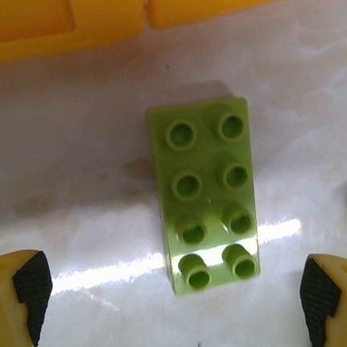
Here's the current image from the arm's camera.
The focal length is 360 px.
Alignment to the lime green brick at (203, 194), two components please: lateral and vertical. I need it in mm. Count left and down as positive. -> -9, -6
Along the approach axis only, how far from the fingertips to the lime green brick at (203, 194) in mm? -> 26
